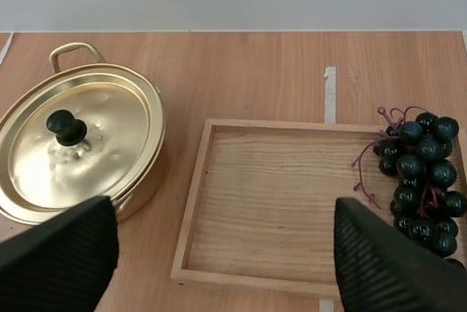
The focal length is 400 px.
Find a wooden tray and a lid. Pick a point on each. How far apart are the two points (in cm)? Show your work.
Wooden tray: pixel (270, 179), depth ~ 39.0 cm
Lid: pixel (79, 139), depth ~ 35.7 cm
Offset in the image plane ~ 17.8 cm
Depth offset = 39.0 - 35.7 = 3.3 cm
Total distance = sqrt(offset in the image plane**2 + depth offset**2) = sqrt(17.8**2 + 3.3**2) = 18.1 cm
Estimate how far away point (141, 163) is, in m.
0.34
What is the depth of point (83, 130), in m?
0.36
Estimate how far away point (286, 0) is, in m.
0.47
